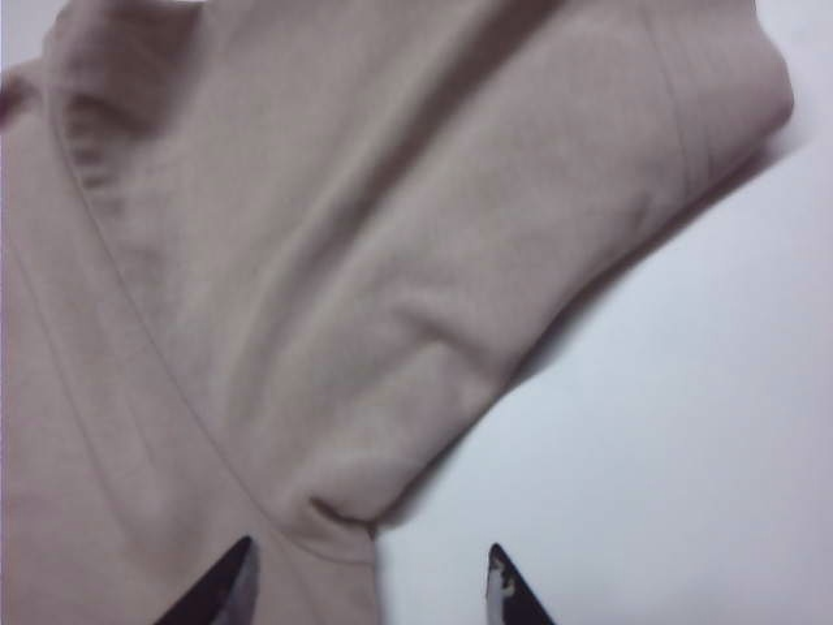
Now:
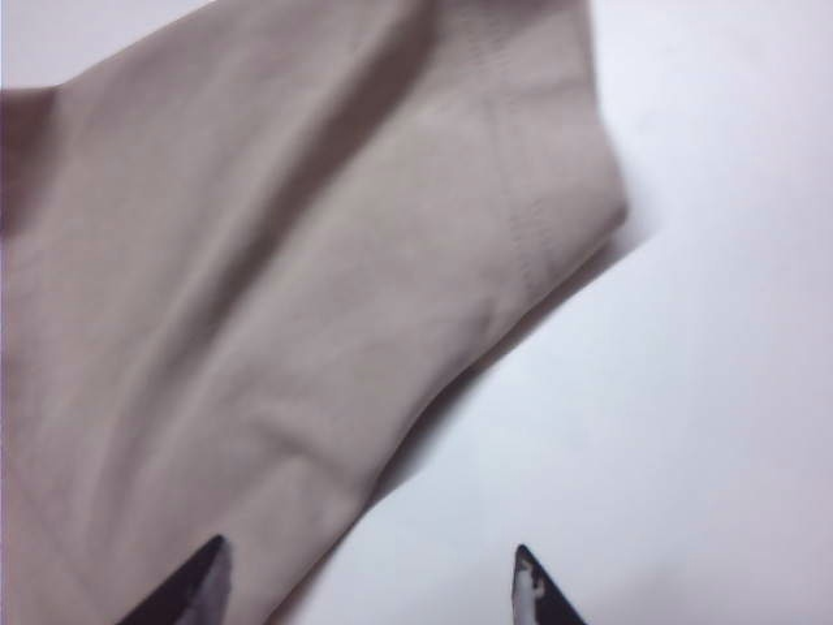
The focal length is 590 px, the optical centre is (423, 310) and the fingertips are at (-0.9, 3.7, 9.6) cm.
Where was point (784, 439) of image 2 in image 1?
out of view
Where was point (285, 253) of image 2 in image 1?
[434, 153]
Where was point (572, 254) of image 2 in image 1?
[734, 150]
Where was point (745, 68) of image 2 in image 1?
out of view
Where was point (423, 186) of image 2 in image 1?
[578, 89]
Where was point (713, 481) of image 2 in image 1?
out of view
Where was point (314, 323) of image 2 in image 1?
[463, 217]
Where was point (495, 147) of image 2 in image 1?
[654, 51]
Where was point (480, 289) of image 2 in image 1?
[637, 184]
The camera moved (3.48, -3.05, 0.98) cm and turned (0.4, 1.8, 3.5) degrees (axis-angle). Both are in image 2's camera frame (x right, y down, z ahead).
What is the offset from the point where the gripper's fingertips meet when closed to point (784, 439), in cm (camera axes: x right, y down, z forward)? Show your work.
Same point in image 1: out of view, so can't triangulate
Depth by eye ≈ 12.4 cm
Right of the camera = (x − centre x) × depth / focal length = (784 − 423) × 12.4 / 590 = 7.6 cm
Down from the camera = (y − centre y) × depth / focal length = (439 − 310) × 12.4 / 590 = 2.7 cm
From the fingertips = (right, down, depth) − fingertips = (7.6, 2.7, 12.4) − (-0.9, 3.7, 9.6) = (8.5, -1.0, 2.8) cm
Between the fingers? no
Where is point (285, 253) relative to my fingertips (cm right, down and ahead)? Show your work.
Same point in image 1: (434, 153)
Lens distortion: small
With the camera's turn undone = (434, 153) rotated by (-0.4, -1.8, -3.5) degrees = (406, 158)
Shift in x = 406 − 285 = 121 px
Pixels from centre = 406 − 423 = -17 px
Depth = (focal length × move right − pixels from centre × move ahead) / shift = (590 × 3.48 − (-17) × 0.98) / 121 = (2053.2 − (-16.66)) / 121 = 2069.86 / 121 = 17.1 cm
Right of the camera = (x − centre x) × depth / focal length = (285 − 423) × 17.1 / 590 = -4.0 cm
Down from the camera = (y − centre y) × depth / focal length = (253 − 310) × 17.1 / 590 = -1.7 cm
From the fingertips = (right, down, depth) − fingertips = (-4.0, -1.7, 17.1) − (-0.9, 3.7, 9.6) = (-3.1, -5.4, 7.5) cm
Between the fingers? no
